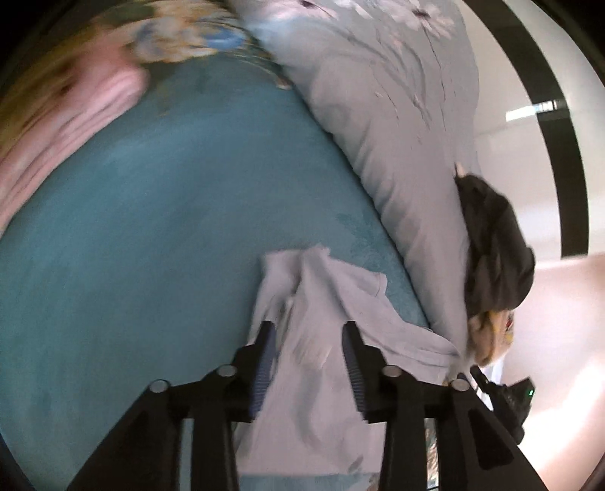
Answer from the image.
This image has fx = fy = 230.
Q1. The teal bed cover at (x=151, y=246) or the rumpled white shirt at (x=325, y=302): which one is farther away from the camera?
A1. the rumpled white shirt

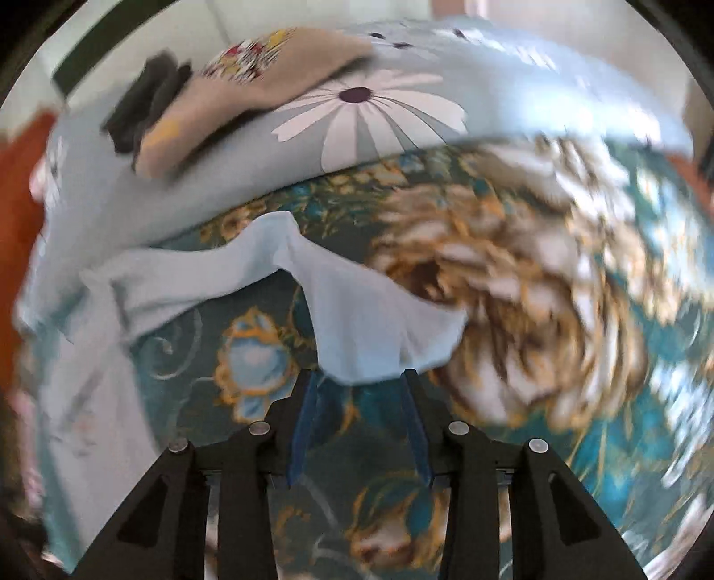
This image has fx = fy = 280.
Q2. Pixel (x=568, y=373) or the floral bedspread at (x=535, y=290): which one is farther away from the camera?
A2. the floral bedspread at (x=535, y=290)

